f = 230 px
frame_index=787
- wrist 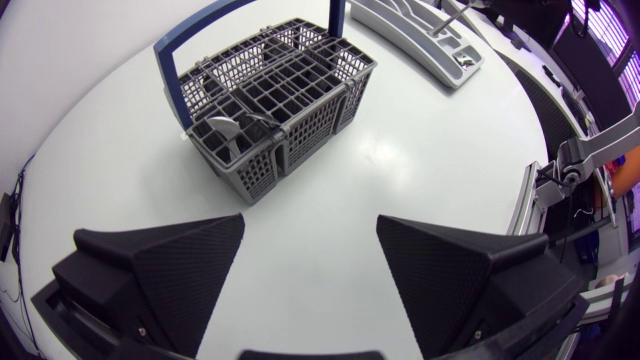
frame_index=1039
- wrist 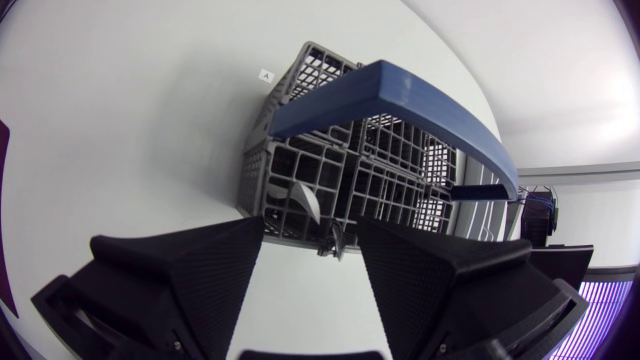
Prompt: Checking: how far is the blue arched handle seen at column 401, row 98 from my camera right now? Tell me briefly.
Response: About 2.7 inches.

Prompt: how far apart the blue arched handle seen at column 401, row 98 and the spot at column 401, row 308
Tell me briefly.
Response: My estimate is 2.8 inches.

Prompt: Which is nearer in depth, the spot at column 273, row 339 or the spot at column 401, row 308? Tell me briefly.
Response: Closer: the spot at column 401, row 308

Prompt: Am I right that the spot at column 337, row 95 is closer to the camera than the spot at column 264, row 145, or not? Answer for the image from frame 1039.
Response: Yes.

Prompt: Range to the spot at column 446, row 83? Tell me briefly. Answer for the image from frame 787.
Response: Close to 16.5 inches.

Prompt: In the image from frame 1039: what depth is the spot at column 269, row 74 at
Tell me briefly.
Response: I'd say 10.5 inches.

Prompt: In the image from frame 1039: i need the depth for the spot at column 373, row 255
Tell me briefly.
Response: It's about 3.4 inches away.

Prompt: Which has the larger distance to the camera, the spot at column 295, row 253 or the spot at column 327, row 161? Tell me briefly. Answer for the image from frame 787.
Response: The spot at column 327, row 161, by depth.

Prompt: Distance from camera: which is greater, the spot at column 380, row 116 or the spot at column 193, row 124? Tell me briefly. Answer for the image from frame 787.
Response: That would be the spot at column 380, row 116.

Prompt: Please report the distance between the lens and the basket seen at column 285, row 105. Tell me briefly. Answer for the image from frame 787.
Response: Its depth is about 8.3 inches.

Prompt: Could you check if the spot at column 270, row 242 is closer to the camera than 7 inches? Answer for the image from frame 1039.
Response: Yes.

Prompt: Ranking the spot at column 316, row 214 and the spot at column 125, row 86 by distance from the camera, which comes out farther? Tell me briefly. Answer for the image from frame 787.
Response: The spot at column 125, row 86, it's more distant.

